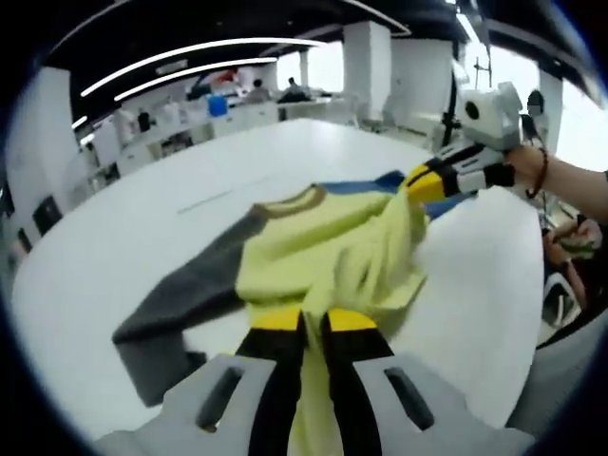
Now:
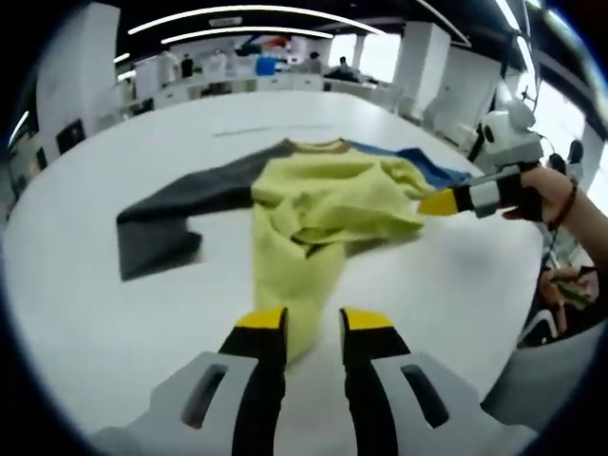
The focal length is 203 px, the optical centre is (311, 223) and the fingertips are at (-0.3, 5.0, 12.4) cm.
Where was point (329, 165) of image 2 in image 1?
[310, 228]
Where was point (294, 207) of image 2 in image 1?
[287, 300]
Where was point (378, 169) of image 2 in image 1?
[364, 216]
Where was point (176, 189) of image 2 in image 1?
[159, 299]
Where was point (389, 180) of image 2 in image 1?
[380, 228]
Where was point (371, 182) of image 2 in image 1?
[362, 238]
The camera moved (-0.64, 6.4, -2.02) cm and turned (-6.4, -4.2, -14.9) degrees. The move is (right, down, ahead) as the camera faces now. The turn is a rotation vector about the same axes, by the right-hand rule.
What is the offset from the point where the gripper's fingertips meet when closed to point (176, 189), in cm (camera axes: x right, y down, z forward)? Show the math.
Same point in image 1: (159, 299)
Lens distortion: too large to triangulate
Depth ≈ 21.0 cm
Right of the camera ≈ -16.9 cm
Down from the camera ≈ -4.3 cm
From the fingertips = (right, down, depth) − fingertips = (-16.9, -4.3, 21.0) − (-0.3, 5.0, 12.4) = (-16.6, -9.3, 8.6) cm
Would the fingertips close on that exact spot? no
